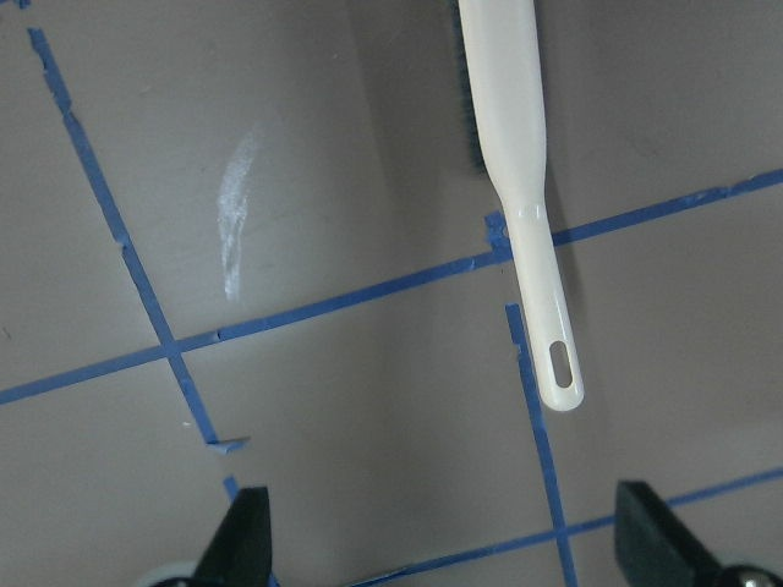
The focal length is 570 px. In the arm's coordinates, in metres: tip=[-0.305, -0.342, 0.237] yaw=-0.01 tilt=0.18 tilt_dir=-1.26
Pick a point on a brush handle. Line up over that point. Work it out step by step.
Brush handle: at (498, 27)
Going straight down, the gripper lands at: (393, 279)
Offset right in the picture ≈ 0.057 m
Offset up in the picture ≈ 0.150 m
Picture right, in the arm's axes = (cos(yaw), sin(yaw)) = (cos(-0.01), sin(-0.01)) = (1.000, -0.010)
Picture up, in the arm's axes = (-sin(yaw), cos(yaw)) = (0.010, 1.000)
Move = offset right · picture right + offset up · picture up = 0.057 · (1.000, -0.010) + 0.150 · (0.010, 1.000) = (0.059, 0.149) m
Target = tip + move = (-0.305, -0.342) + (0.059, 0.149) = (-0.246, -0.193) m
Length of the move = √(0.059² + 0.149²) = 0.160 m
Lined up to begin with (within 0.02 m)? 0.160 ≥ 0.02, so no
